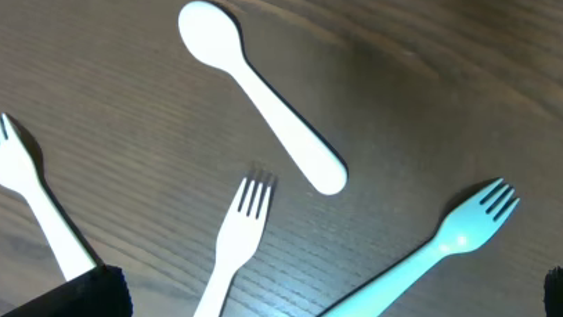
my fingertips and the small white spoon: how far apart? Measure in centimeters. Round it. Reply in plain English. Approximately 20 cm.
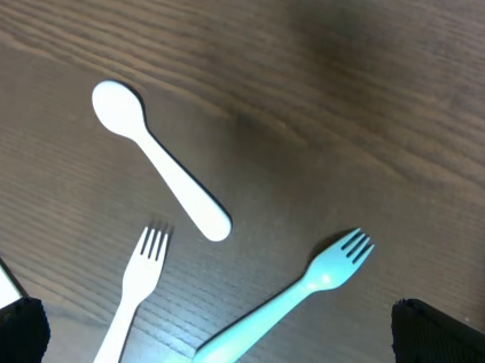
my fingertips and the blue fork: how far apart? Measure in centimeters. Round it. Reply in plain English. Approximately 19 cm.
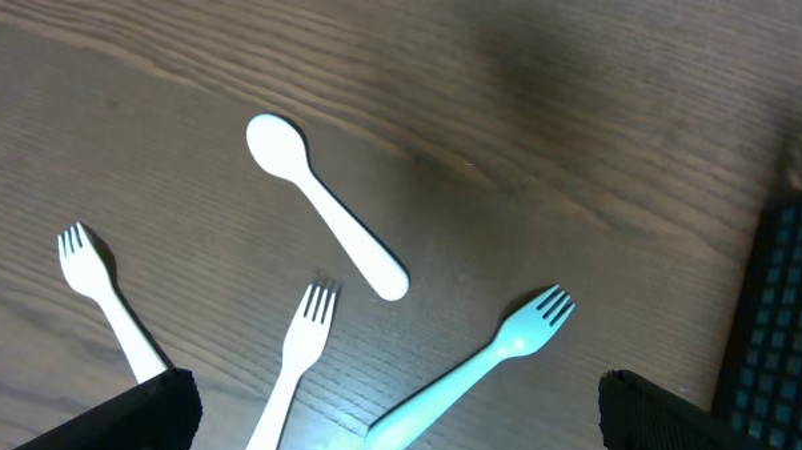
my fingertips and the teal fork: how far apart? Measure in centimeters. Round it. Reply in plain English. Approximately 19 cm.
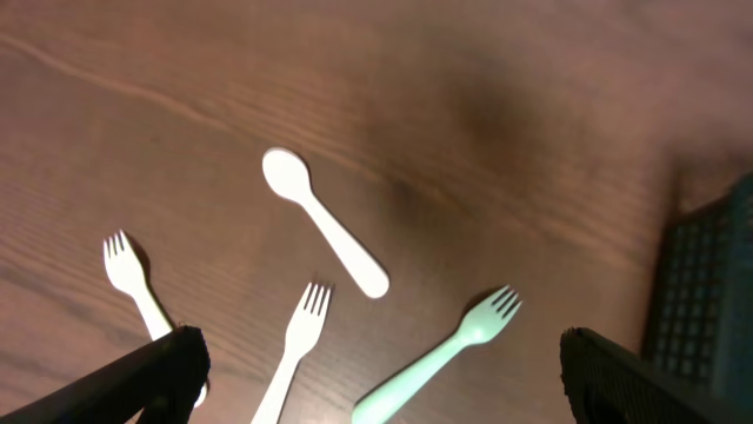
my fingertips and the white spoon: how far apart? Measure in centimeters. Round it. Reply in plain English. Approximately 23 cm.
